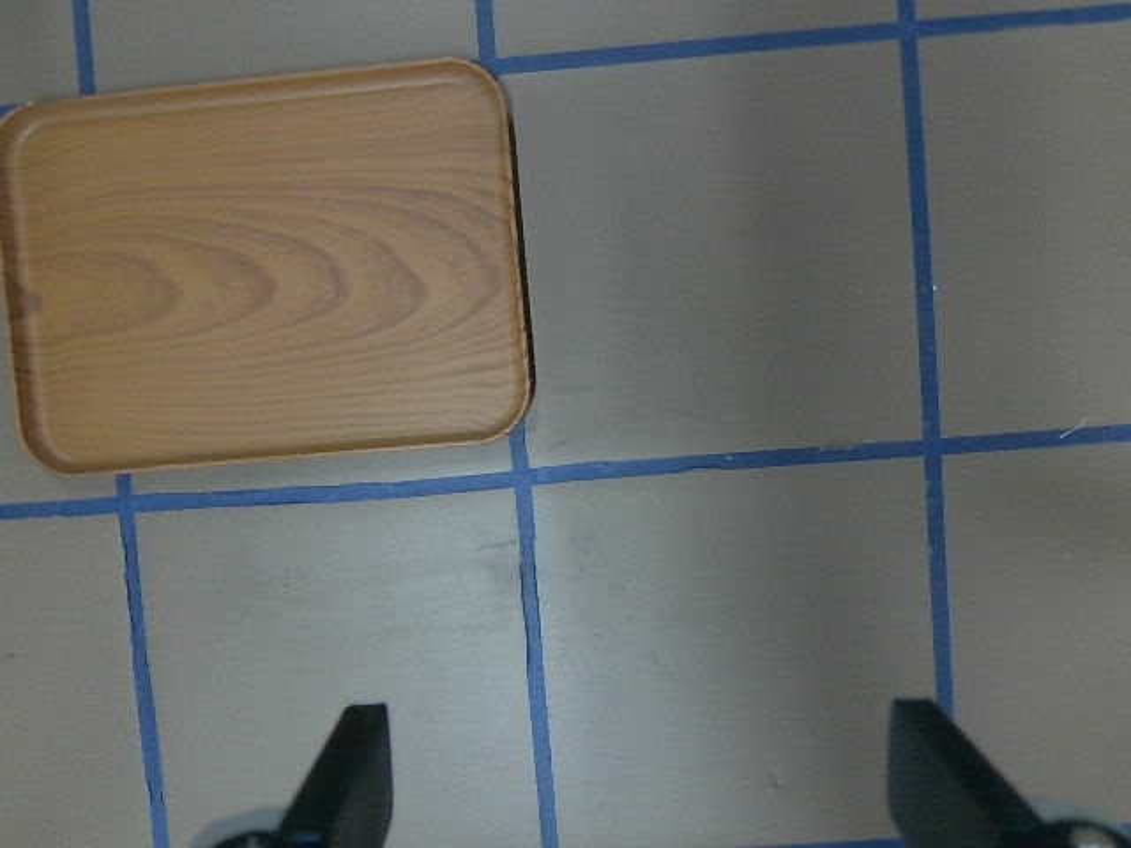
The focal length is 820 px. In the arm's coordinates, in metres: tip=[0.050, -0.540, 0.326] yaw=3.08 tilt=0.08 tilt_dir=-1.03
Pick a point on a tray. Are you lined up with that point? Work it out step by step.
Tray: at (257, 269)
Spot straight below the gripper: (616, 500)
Error right in the picture ≈ -0.214 m
Error up in the picture ≈ 0.139 m
Picture right, in the arm's axes = (cos(yaw), sin(yaw)) = (cos(3.08), sin(3.08)) = (-0.998, 0.062)
Picture up, in the arm's axes = (-sin(yaw), cos(yaw)) = (-0.062, -0.998)
Move = error right × picture right + error up × picture up = -0.214 × (-0.998, 0.062) + 0.139 × (-0.062, -0.998) = (0.205, -0.152) m
New position = tip + move = (0.050, -0.540) + (0.205, -0.152) = (0.255, -0.692) m
Length of the move = √(0.205² + (-0.152)²) = 0.255 m
Lined up (within 0.02 m)? 0.255 ≥ 0.02, so no
